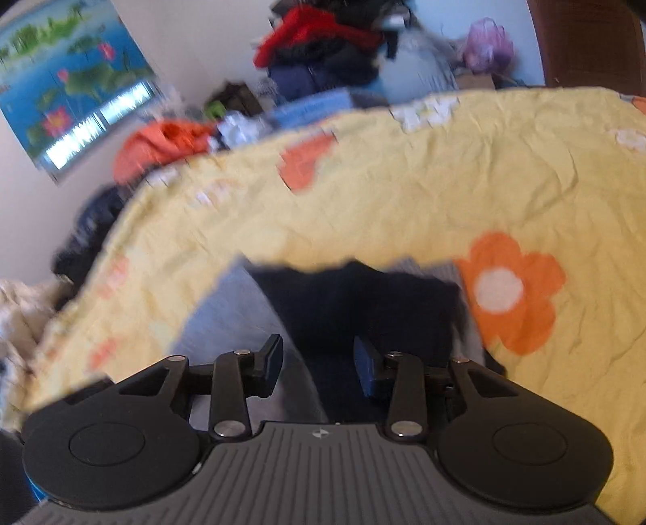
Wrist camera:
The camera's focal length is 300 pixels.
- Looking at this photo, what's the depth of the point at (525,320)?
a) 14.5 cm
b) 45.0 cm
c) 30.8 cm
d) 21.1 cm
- a
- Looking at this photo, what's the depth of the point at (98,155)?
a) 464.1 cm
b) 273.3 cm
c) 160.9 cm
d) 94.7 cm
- c
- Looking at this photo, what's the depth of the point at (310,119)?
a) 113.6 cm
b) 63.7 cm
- b
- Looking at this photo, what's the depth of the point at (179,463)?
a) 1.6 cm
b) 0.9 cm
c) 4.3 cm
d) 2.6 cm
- c
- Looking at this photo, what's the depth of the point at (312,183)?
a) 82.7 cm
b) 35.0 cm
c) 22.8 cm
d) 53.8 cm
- b
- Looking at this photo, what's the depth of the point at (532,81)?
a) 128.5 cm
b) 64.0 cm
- a
